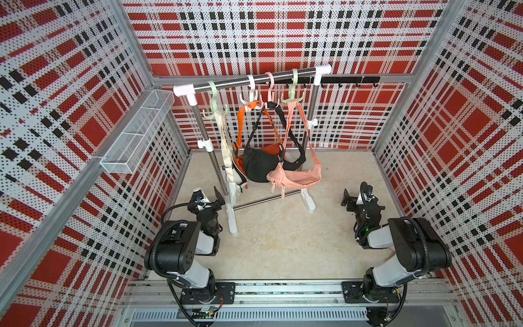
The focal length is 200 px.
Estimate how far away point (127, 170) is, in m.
0.64
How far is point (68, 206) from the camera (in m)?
0.52
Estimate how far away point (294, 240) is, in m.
0.88
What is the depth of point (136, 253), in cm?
82.0
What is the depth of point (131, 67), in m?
0.81
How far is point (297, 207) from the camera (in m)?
0.99
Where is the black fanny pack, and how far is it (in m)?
(258, 164), 0.834 m
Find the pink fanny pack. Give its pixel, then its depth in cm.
(283, 176), 80.1 cm
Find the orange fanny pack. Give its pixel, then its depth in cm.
(239, 158), 82.9 cm
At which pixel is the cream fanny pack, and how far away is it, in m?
(233, 178), 0.741 m
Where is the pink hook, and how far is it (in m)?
(271, 97), 0.649 m
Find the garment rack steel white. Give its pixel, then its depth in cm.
(206, 144), 70.3 cm
